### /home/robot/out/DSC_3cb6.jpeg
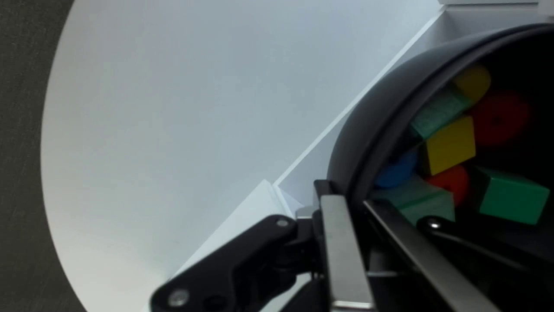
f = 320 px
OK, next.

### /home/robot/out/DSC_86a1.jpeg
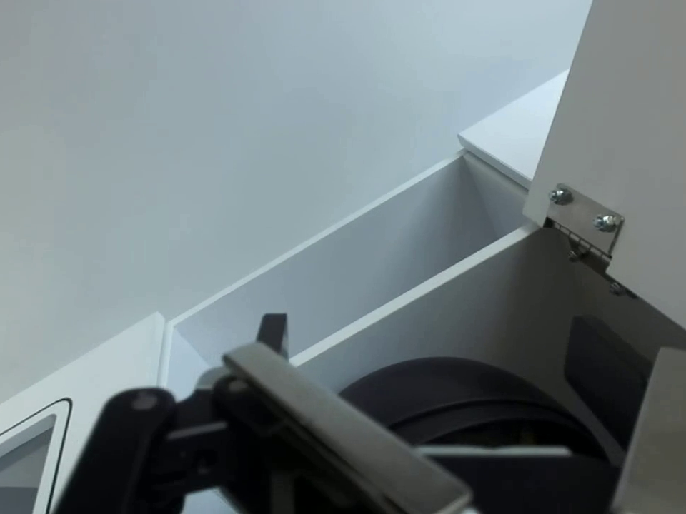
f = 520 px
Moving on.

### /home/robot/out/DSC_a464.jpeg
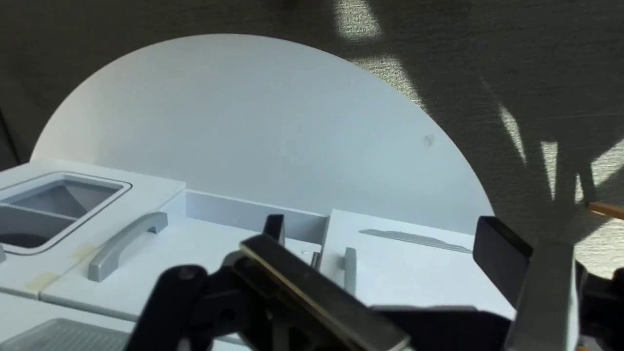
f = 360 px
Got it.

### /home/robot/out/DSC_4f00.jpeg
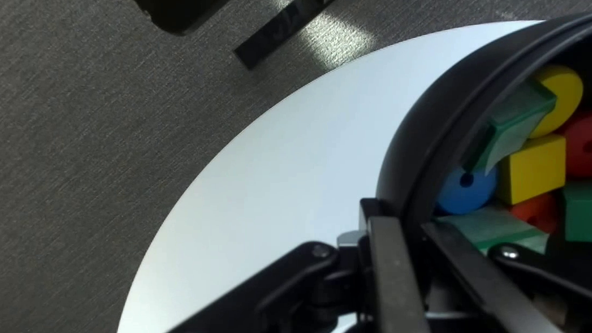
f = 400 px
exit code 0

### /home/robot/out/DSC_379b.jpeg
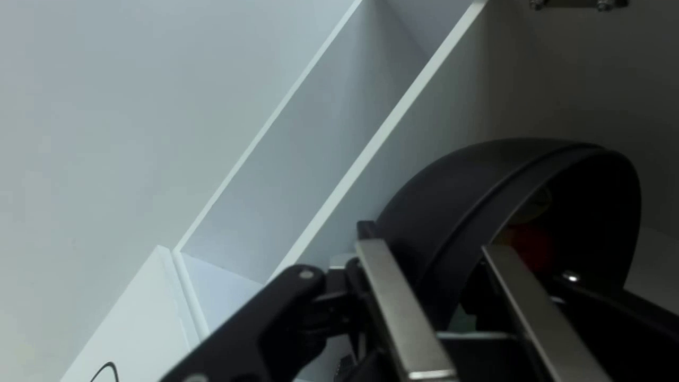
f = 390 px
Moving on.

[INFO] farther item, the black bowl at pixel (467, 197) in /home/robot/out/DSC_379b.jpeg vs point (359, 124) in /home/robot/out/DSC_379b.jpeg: point (359, 124) in /home/robot/out/DSC_379b.jpeg
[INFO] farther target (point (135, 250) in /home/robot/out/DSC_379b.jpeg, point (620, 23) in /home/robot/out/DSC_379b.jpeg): point (135, 250) in /home/robot/out/DSC_379b.jpeg
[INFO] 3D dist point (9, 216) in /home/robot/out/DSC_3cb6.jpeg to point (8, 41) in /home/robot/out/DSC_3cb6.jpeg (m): 0.602
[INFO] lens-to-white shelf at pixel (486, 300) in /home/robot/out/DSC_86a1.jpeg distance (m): 0.284
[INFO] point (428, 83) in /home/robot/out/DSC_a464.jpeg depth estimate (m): 1.240
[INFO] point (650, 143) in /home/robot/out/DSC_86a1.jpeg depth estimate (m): 0.198
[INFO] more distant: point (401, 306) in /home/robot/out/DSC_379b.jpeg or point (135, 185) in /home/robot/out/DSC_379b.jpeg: point (135, 185) in /home/robot/out/DSC_379b.jpeg
